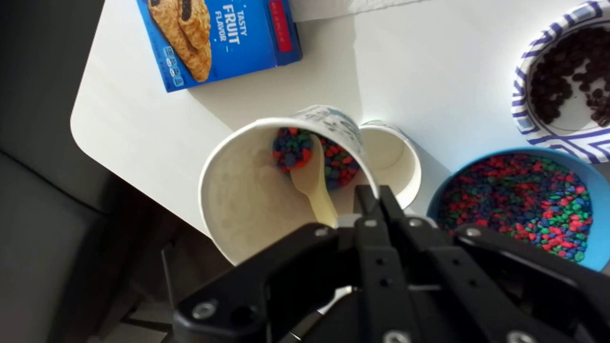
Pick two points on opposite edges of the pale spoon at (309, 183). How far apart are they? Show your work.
True size ≈ 2.1 cm
Edges: (295, 187), (324, 180)
Size in pixels = √((324 − 295)² + (187 − 180)²) = 30 px
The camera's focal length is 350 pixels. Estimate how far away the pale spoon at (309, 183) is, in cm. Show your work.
Depth = focal length × true size ÷ size in pixels = 350 × 2.1 ÷ 30 = 24.5 cm
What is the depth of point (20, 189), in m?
0.918
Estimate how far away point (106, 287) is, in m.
1.532
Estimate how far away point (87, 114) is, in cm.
50.0
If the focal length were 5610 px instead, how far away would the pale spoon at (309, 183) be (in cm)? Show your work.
Depth = focal length × true size ÷ size in pixels = 5610 × 2.1 ÷ 30 = 392.7 cm
